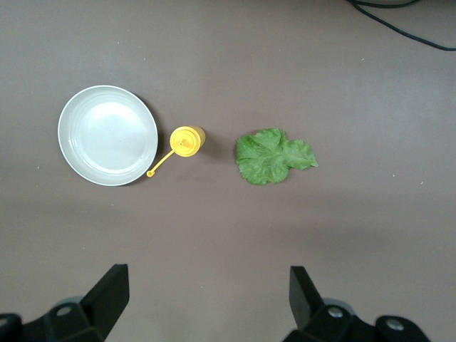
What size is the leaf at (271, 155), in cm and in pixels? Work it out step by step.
Actual span ≈ 14.9 cm
Opposite edges: (238, 166), (308, 144)
Span in pixels = √((308 − 238)² + (166 − 144)²) = 73 px
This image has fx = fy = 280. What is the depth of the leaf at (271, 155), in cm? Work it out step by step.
Distance from the camera = focal length × actual span ÷ span in pixels = 280 × 14.9 ÷ 73 = 57.2 cm
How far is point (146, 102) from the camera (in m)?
0.557
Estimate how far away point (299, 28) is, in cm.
53.2
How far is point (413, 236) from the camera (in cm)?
60.5
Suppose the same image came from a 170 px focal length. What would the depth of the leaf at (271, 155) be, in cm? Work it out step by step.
Distance from the camera = focal length × actual span ÷ span in pixels = 170 × 14.9 ÷ 73 = 34.7 cm
